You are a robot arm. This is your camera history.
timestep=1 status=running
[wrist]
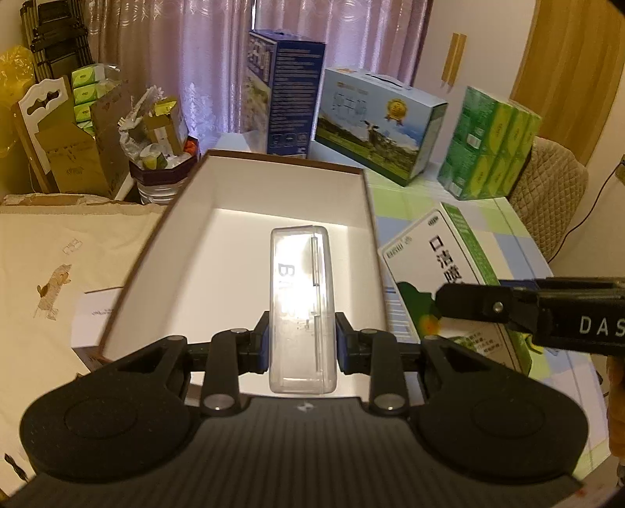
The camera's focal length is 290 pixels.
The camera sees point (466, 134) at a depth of 55 centimeters.
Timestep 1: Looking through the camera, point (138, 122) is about 89 centimeters away.
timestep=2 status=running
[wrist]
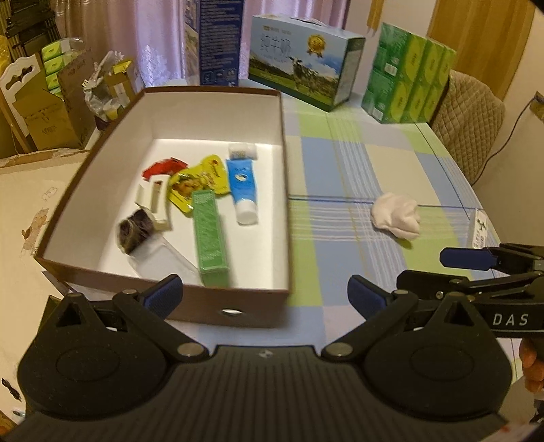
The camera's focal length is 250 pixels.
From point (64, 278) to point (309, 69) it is 63 centimeters.
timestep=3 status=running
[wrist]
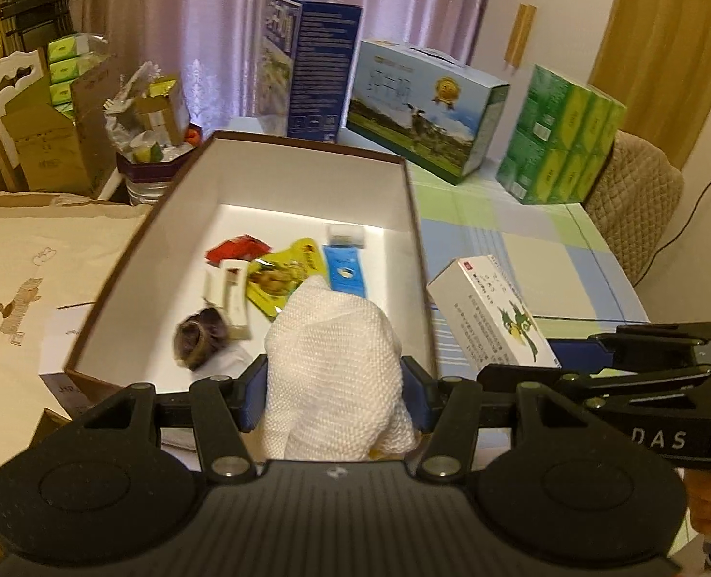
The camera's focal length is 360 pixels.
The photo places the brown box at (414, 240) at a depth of 33 centimeters.
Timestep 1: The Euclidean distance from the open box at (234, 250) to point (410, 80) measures 139 centimeters.
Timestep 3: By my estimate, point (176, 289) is 37 centimeters from the camera.
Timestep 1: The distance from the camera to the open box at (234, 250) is 44 centimeters.
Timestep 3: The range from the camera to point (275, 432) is 12 centimeters.
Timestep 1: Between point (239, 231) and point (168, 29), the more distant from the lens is point (168, 29).
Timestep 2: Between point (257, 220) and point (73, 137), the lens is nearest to point (257, 220).
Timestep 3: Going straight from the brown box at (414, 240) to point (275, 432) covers 24 centimeters.
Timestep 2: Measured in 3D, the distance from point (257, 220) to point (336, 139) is 29 centimeters.
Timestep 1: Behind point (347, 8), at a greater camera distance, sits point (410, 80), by 22 centimeters.
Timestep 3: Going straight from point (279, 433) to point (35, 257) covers 98 centimeters.
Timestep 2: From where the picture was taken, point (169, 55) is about 128 centimeters away.
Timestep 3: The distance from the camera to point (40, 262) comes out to 66 centimeters.
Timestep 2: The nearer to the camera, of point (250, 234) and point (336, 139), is point (250, 234).
